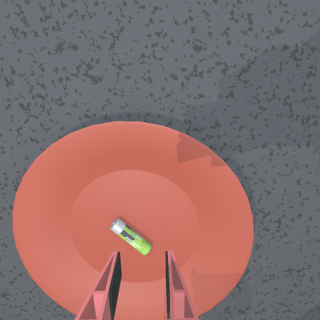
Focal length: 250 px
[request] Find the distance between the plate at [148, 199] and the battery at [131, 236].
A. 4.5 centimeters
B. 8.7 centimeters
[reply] A
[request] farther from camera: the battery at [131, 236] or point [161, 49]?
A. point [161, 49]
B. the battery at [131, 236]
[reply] B
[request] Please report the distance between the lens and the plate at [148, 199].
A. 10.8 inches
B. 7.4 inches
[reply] A
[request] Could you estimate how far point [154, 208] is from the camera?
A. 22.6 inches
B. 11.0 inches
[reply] B
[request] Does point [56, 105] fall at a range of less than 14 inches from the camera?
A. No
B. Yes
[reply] B
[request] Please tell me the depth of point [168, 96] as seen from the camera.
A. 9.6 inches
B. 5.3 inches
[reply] A
